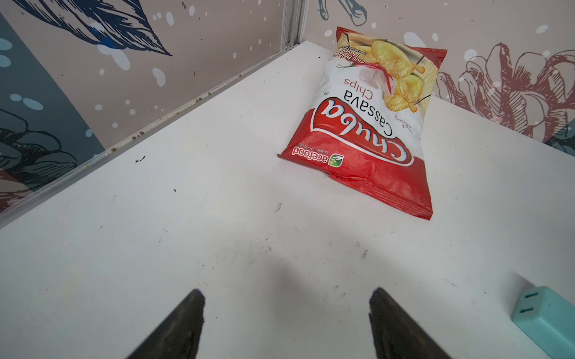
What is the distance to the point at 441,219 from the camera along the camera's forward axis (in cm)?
25.3

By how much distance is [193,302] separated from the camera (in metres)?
0.09

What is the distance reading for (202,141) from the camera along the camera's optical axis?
0.906 ft

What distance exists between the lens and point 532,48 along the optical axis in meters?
0.34

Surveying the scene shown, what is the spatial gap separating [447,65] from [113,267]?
0.58m

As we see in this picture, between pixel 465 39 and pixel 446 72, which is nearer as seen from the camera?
pixel 465 39

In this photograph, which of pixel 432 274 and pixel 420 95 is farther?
pixel 420 95

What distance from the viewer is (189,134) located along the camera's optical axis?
11.07 inches

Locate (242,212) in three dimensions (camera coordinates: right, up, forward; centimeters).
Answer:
(-4.8, -3.2, 22.7)

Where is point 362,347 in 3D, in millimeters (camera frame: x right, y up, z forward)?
(60, -126, 174)

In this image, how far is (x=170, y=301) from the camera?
0.573 ft

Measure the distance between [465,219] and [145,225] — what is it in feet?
1.16

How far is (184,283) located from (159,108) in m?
0.28

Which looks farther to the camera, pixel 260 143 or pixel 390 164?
pixel 260 143

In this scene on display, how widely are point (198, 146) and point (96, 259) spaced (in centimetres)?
14.5

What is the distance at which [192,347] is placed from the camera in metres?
0.09

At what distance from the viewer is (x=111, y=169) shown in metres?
0.24
